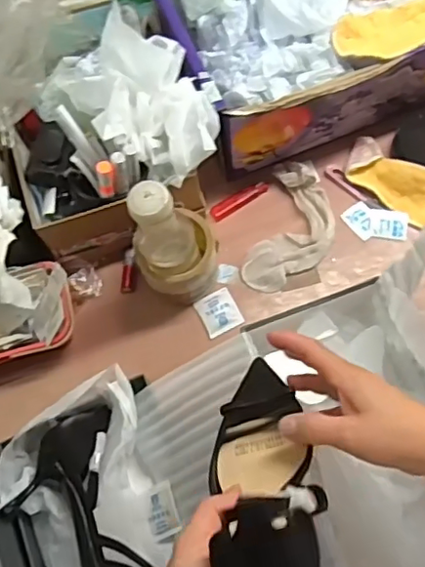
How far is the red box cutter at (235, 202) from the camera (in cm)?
74.6
